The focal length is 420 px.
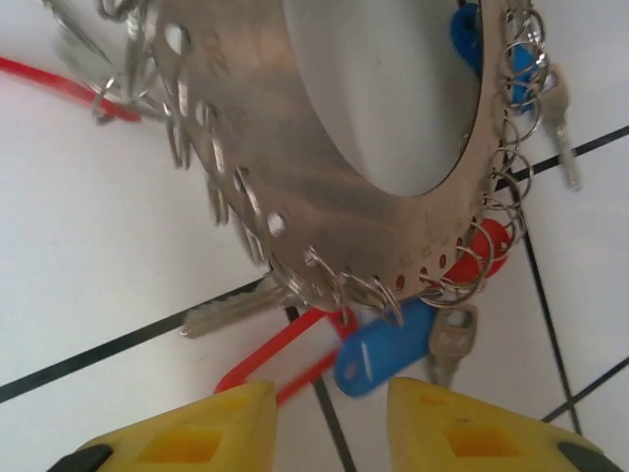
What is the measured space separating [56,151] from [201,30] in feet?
0.208

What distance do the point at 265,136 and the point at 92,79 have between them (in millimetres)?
63

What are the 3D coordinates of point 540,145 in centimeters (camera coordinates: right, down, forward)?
(9.1, -3.7, 16.8)

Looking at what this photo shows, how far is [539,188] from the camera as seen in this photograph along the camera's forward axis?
168 mm

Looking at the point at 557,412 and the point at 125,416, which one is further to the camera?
the point at 557,412

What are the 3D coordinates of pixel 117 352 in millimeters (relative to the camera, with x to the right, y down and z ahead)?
(-53, 32, 114)

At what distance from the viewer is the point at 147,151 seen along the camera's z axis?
11.7 centimetres

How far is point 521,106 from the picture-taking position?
162 millimetres

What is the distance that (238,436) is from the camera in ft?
0.217

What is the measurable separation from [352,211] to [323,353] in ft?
0.194

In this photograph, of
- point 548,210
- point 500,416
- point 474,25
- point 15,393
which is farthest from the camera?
point 548,210

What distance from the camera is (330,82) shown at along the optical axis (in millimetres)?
136

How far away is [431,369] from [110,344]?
0.105m

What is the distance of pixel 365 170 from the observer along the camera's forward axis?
5.53 inches

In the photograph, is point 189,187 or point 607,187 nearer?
point 189,187

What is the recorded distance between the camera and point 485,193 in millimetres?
147

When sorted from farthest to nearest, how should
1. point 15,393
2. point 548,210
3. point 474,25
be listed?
point 548,210 → point 474,25 → point 15,393

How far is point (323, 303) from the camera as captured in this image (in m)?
0.095

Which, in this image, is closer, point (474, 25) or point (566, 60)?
point (474, 25)

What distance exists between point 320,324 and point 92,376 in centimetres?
6.6

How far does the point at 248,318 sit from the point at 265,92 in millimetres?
71

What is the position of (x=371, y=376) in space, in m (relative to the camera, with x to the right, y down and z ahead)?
(0.018, 0.045, 0.133)

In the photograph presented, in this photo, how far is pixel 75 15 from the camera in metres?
0.111
